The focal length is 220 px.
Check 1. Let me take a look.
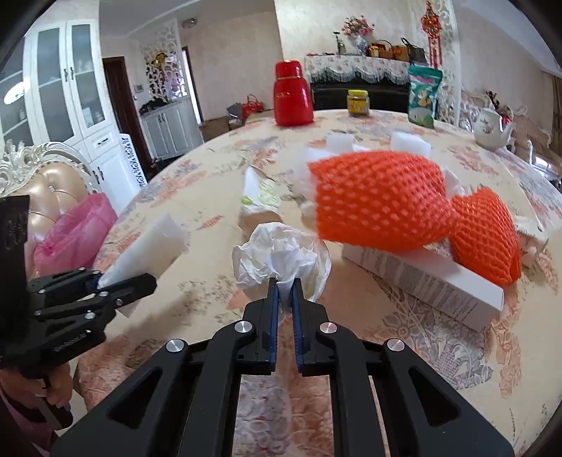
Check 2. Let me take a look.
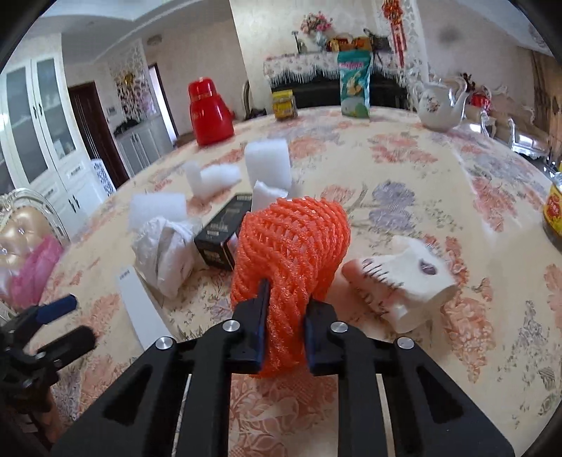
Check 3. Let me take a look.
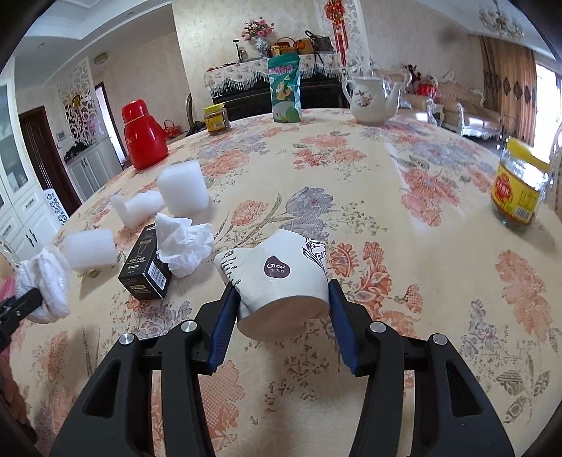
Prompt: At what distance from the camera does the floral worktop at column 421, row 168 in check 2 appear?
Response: 300 mm

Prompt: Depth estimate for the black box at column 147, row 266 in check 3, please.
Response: 169 mm

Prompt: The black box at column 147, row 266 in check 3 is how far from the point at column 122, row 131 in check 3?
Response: 4535 mm

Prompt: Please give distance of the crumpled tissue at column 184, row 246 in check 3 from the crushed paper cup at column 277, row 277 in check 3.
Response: 129 mm

